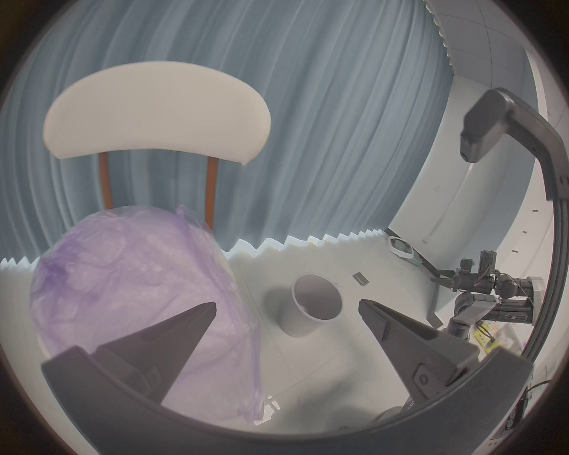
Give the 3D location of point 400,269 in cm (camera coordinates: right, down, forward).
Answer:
(125.1, 44.5, 139.5)

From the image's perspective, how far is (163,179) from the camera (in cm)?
48.1

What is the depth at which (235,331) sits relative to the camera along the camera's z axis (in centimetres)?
19.5

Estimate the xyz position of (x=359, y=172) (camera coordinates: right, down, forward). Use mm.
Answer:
(596, -443, 1113)

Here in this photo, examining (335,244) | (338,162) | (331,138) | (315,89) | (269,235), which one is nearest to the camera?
(315,89)

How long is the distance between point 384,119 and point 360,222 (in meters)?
1.01

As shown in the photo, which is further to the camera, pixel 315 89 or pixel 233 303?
pixel 315 89

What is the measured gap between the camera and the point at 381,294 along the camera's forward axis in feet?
3.29

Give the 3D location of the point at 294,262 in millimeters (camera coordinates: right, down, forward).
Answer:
(67, 233, 1031)

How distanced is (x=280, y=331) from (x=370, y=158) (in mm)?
1281

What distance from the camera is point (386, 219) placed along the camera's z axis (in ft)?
6.14

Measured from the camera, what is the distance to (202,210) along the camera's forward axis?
0.64m

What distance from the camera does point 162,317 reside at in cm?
16.2

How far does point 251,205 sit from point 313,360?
0.83 metres

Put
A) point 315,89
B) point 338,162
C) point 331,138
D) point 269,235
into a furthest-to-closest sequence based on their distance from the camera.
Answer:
point 269,235 > point 338,162 > point 331,138 > point 315,89

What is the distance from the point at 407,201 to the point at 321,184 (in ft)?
5.60

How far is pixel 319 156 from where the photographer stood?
0.78 metres

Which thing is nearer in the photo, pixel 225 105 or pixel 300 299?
pixel 225 105

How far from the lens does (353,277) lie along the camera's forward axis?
1077mm

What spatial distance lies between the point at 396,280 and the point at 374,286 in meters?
0.36

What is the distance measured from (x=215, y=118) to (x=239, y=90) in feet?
0.23

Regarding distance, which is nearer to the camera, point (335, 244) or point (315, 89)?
point (315, 89)

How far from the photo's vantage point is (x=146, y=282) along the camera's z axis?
0.605 ft
